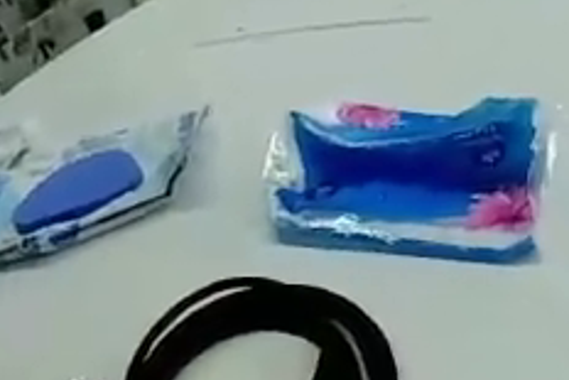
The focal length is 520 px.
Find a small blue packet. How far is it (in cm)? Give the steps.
Pixel: (364, 175)
Opposite edges: (268, 180), (543, 180)
Size in pixels = 543 - 268 = 275 px
True size ~ 13.4 cm
Depth = focal length * true size / size in pixels = 520 * 13.4 / 275 = 25.3 cm
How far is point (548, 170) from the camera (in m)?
0.25
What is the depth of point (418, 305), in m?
0.20
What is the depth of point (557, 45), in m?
0.36
